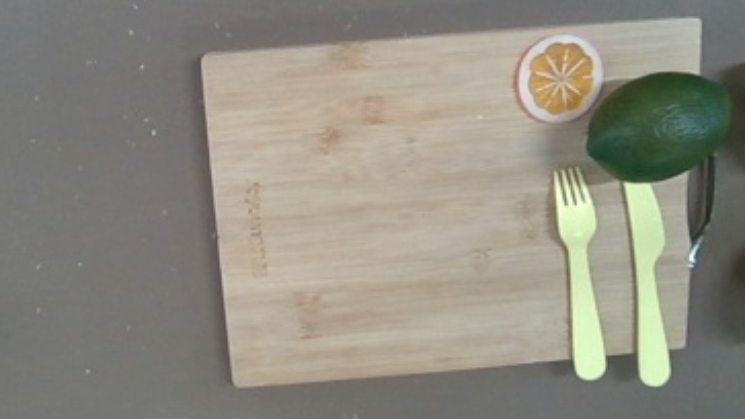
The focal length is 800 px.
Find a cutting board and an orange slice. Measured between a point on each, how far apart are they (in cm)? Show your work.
Cutting board: at (386, 237), depth ≈ 54.9 cm
Orange slice: at (561, 72), depth ≈ 52.1 cm
Offset in the image plane ≈ 15.6 cm
Depth offset = 54.9 - 52.1 = 2.8 cm
Straight-line distance = sqrt(offset in the image plane^2 + depth offset^2) = sqrt(15.6^2 + 2.8^2) = 15.8 cm
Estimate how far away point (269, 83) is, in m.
0.523
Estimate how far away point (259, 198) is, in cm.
54.0
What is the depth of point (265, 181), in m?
0.538
